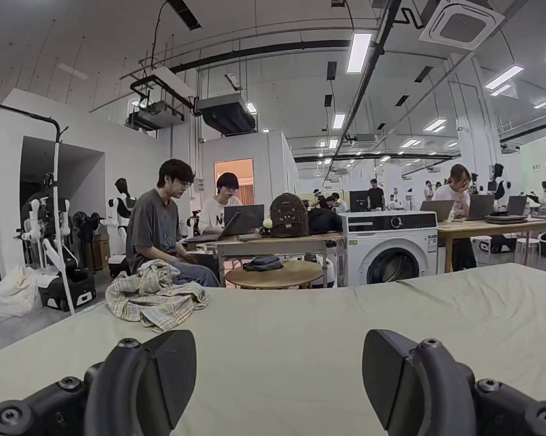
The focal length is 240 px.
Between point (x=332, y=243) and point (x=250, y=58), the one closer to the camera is point (x=332, y=243).
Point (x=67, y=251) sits 7 feet from the camera.
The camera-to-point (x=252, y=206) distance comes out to 6 feet.
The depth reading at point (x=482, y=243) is 7 feet.
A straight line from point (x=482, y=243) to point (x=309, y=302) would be 9 feet long.
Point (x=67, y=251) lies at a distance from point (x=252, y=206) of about 8 feet.
